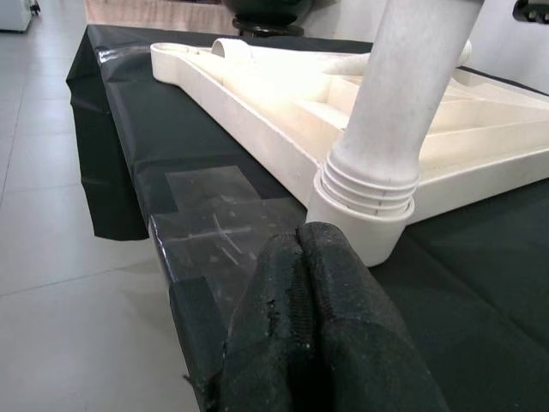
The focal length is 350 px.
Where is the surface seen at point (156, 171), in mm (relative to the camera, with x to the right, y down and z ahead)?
(-83, -22, 233)

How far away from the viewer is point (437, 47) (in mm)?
132

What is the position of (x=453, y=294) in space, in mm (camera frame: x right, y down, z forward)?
(91, 48, 179)

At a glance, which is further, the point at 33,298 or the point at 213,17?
the point at 213,17

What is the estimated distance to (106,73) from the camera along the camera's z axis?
1.286 feet

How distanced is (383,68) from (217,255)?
0.375 feet

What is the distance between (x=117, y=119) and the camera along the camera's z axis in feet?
1.017

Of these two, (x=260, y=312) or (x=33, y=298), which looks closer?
(x=260, y=312)

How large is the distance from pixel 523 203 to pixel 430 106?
186 mm

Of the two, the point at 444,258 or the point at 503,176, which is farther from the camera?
the point at 503,176

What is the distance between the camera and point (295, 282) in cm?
6.8

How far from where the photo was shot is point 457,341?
0.155m

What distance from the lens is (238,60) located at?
0.383 meters

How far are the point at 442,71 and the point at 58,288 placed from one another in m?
0.949

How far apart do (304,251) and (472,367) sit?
116mm

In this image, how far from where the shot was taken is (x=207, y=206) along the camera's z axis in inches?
8.13

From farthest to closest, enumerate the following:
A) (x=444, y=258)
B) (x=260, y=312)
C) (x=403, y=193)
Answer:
(x=444, y=258) > (x=403, y=193) > (x=260, y=312)

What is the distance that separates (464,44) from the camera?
13.6 cm

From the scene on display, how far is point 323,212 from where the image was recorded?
173mm

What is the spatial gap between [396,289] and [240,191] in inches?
4.38

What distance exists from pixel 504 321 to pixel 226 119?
236mm

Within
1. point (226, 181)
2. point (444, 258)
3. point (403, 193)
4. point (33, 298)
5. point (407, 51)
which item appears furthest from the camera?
point (33, 298)

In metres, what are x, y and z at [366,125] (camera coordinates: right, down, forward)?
(0.039, -0.034, 0.153)
